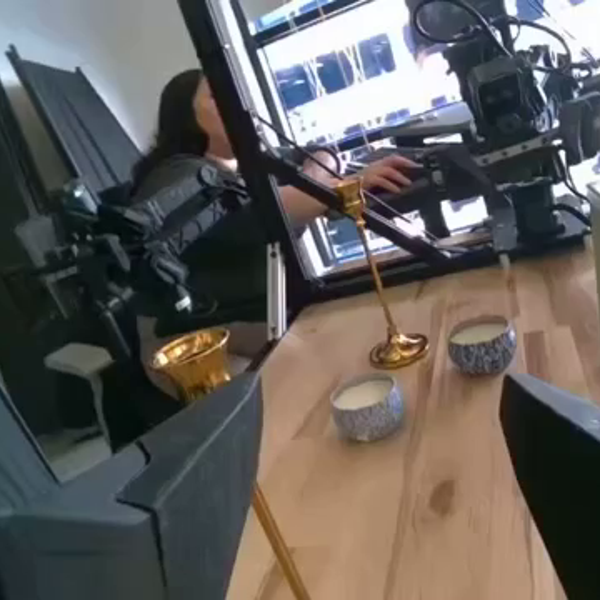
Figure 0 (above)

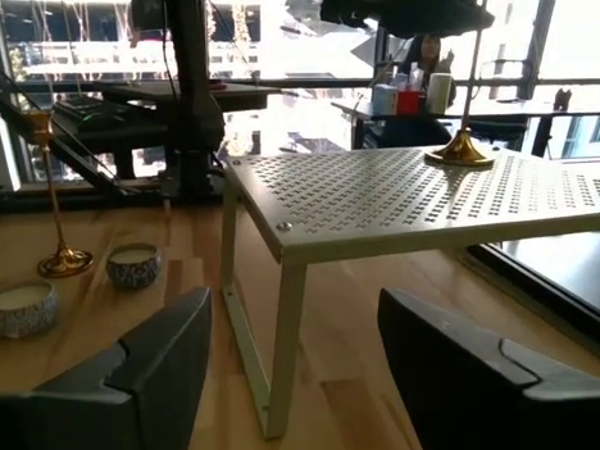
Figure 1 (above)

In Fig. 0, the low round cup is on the right.
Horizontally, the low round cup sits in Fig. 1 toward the left.
